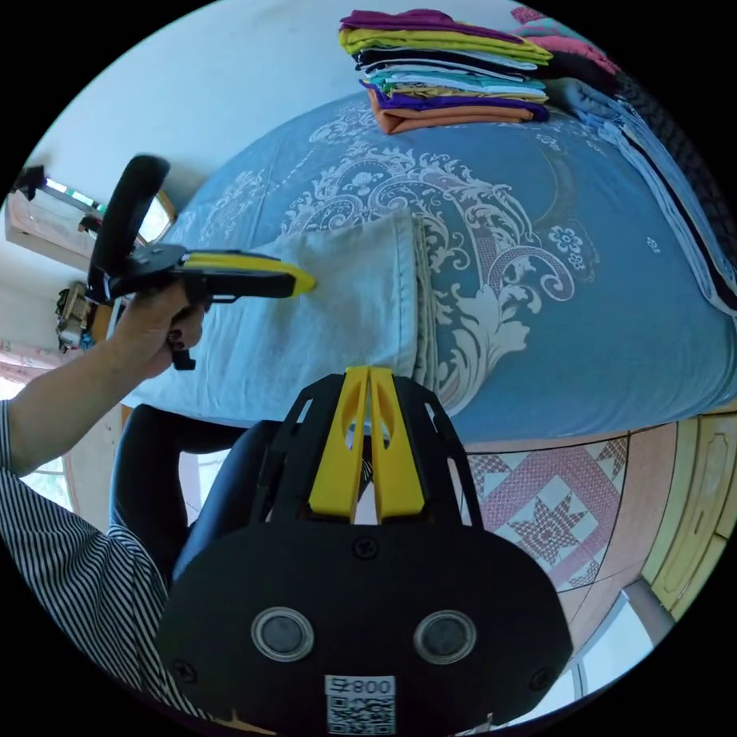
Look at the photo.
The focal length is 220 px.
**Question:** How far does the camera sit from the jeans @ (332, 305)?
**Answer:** Roughly 0.368 m.

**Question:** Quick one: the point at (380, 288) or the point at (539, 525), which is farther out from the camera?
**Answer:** That would be the point at (539, 525).

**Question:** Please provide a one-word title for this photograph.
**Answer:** Laundry

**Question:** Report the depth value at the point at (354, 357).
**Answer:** 0.335 m or so.

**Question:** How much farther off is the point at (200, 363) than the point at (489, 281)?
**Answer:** The point at (200, 363) sits 0.202 m further back.

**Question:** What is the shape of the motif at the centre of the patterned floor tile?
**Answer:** An eight-pointed star

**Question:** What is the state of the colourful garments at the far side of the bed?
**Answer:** They are folded and stacked in a pile.

